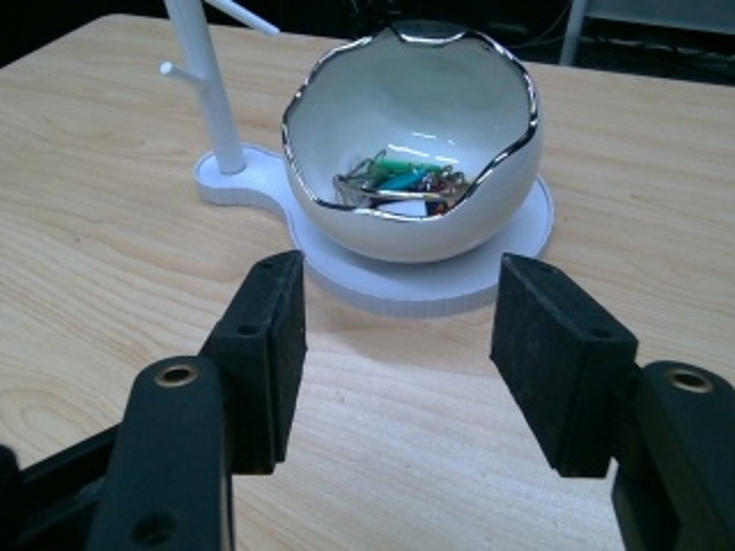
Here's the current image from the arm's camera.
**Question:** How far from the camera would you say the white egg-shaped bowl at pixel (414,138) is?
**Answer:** 31.3 cm

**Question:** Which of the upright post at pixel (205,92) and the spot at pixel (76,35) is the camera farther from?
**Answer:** the spot at pixel (76,35)

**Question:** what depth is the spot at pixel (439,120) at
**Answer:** 30.7 cm

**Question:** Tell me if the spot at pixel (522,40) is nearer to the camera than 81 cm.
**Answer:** no

